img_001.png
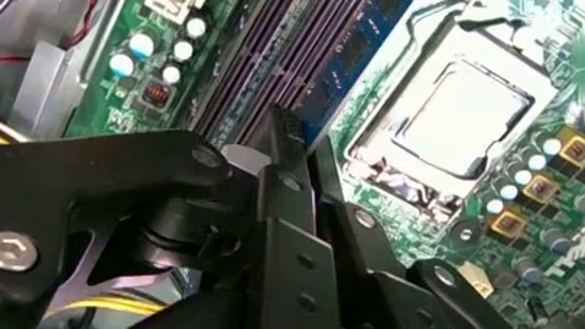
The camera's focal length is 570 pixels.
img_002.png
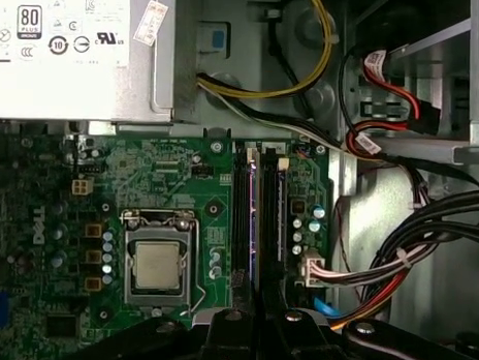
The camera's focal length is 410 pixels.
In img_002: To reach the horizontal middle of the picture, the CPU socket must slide right.
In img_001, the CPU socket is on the right.
